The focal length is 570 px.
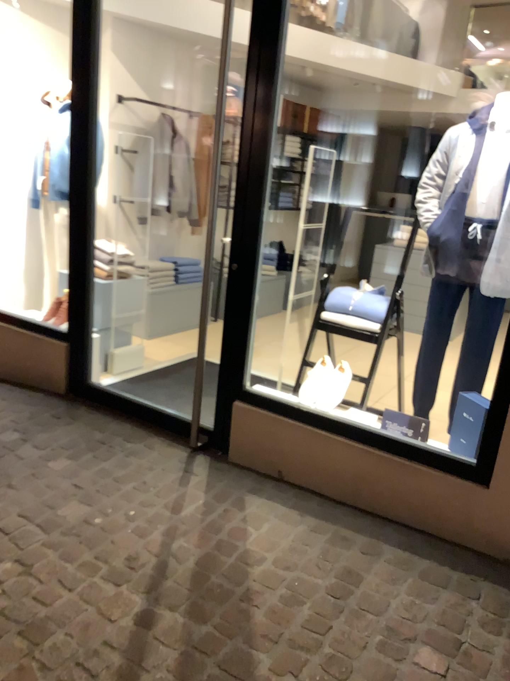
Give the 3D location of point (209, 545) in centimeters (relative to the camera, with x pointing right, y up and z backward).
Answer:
(-17, -80, -216)

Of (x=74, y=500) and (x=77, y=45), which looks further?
(x=77, y=45)

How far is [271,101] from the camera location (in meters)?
2.41

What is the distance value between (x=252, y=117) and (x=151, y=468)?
5.39ft

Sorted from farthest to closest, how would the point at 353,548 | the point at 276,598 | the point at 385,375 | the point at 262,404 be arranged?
the point at 385,375
the point at 262,404
the point at 353,548
the point at 276,598

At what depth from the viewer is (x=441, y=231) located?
2.57m

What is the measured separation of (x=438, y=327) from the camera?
2.71 meters

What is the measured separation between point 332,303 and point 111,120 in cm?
248

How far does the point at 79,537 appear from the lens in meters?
2.17

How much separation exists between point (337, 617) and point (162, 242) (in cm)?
357

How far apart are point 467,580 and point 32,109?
3.83 metres

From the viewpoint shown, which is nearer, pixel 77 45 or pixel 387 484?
pixel 387 484

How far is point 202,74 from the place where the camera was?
493cm

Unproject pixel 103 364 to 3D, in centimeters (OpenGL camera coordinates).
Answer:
(-108, -22, -407)

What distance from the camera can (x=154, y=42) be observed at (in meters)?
4.42

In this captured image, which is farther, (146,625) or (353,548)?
(353,548)

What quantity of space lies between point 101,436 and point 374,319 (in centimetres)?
153

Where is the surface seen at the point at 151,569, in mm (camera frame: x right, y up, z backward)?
(-363, -835, -2014)

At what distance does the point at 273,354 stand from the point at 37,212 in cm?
213

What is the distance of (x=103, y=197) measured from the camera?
435cm

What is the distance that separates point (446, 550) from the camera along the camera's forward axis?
2.20 m

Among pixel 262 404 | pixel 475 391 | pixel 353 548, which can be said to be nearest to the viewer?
pixel 353 548

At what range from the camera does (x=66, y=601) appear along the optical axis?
1853 mm
